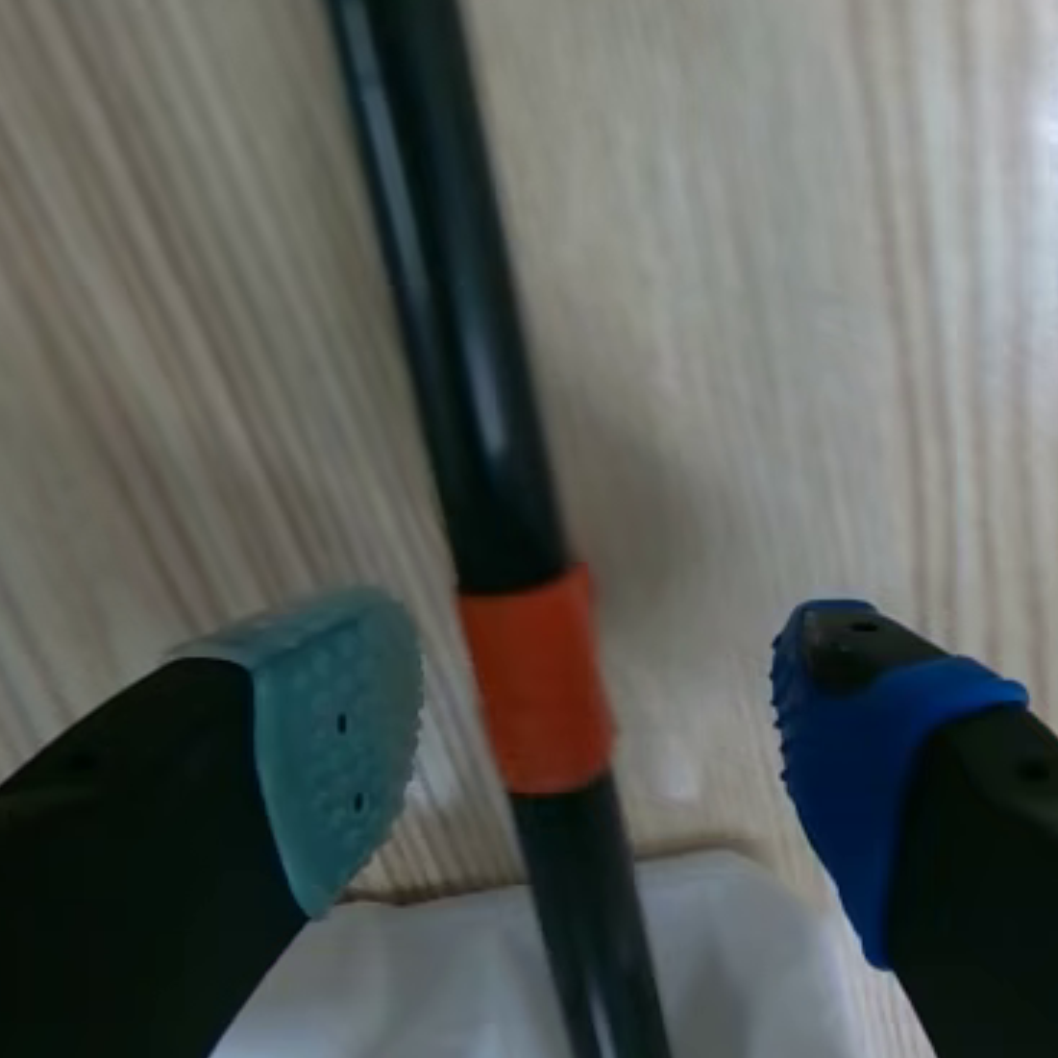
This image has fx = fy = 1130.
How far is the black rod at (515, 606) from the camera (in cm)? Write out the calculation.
Physical size: about 1.2 cm
Edge pixels: (459, 619), (586, 591)
Size in pixels = sqrt((586 - 459)^2 + (619 - 591)^2) = 130 px
Depth = focal length * physical size / size in pixels = 1130 * 1.2 / 130 = 10.4 cm
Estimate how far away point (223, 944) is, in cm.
8.0
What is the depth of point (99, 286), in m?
0.115
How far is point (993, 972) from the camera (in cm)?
7.3
